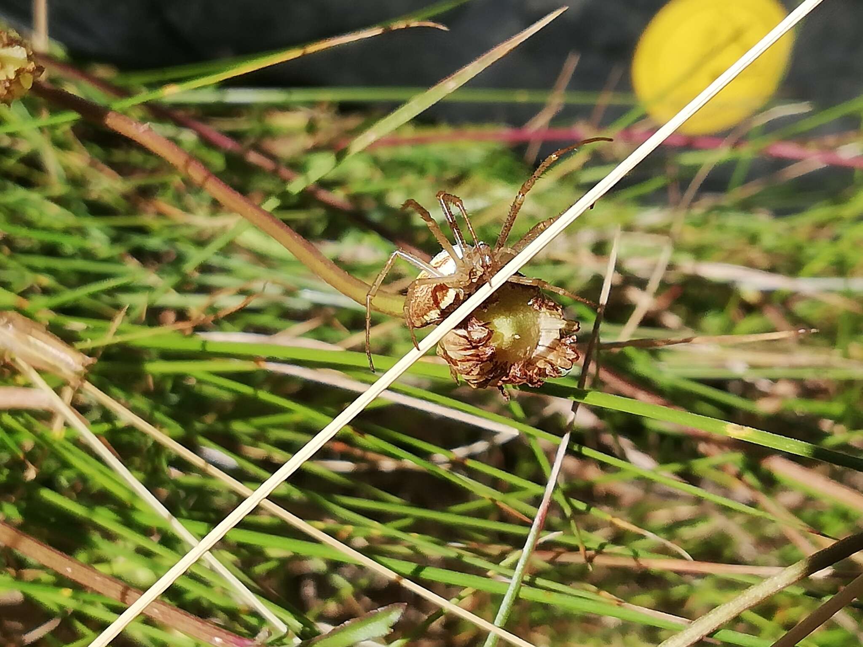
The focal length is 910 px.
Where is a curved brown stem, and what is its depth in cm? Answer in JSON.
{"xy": [224, 195], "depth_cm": 7.6}
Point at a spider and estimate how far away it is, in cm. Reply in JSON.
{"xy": [471, 270], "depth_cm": 7.1}
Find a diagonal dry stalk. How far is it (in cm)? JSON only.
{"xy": [145, 493], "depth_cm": 8.9}
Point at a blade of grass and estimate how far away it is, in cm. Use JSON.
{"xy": [228, 73], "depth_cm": 8.6}
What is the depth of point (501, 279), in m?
0.068
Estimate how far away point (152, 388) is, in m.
0.106
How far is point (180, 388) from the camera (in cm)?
11.1
